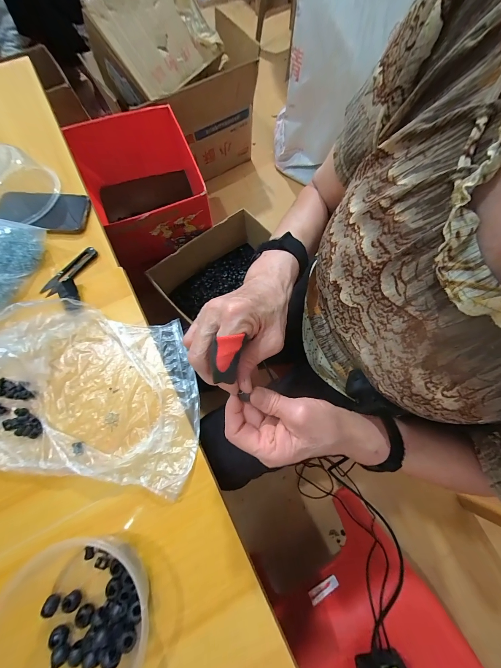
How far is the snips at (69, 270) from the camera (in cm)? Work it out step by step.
Endpoints: (46, 296), (97, 251)
Actual size ≈ 10.8 cm
Size in the image = √((97 − 46)² + (296 − 251)²) = 68 px
Focal length ≈ 250 px
Distance from the camera = focal length × actual size / size in the image = 250 × 10.8 / 68 = 39.7 cm
